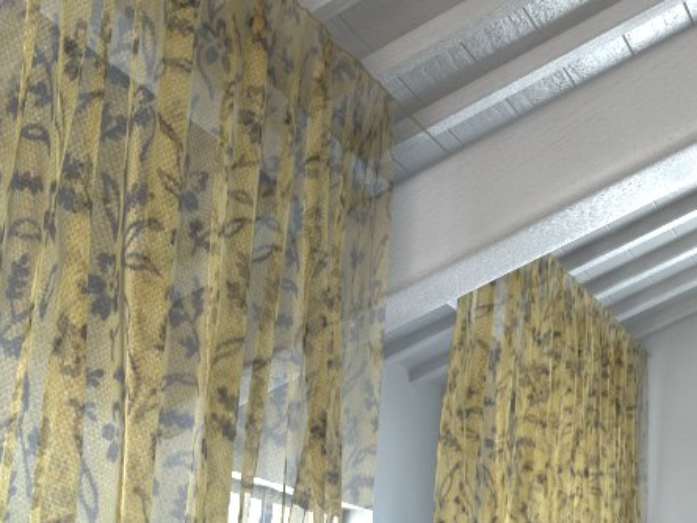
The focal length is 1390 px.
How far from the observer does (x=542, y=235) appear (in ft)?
13.2

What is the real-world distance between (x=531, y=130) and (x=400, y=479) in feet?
8.96

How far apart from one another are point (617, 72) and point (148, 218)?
7.59m

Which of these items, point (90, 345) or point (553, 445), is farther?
point (553, 445)

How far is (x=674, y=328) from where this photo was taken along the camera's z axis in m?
6.98

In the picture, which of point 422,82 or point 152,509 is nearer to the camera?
point 422,82

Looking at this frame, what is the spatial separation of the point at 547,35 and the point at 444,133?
507 mm

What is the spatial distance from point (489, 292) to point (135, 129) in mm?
8910

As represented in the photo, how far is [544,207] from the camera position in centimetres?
390

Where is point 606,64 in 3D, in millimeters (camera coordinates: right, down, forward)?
(822, -625, 4485)

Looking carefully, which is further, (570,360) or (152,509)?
(570,360)

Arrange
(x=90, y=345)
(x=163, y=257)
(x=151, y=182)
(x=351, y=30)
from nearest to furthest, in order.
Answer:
(x=351, y=30)
(x=90, y=345)
(x=151, y=182)
(x=163, y=257)

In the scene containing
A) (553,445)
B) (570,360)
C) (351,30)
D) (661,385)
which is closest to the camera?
(351,30)

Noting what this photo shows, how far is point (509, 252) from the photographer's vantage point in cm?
404

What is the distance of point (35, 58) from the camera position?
731 cm

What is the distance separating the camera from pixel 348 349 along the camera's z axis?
8.65 meters

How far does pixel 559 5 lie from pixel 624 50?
46 cm

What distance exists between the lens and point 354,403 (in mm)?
9256

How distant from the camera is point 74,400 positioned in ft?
38.3

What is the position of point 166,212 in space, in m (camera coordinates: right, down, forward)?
(-1.55, -0.42, 11.83)

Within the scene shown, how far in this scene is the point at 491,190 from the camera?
13.0 ft

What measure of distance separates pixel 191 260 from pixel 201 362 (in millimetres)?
1411

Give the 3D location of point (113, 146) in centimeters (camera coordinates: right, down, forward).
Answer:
(-135, -66, 795)
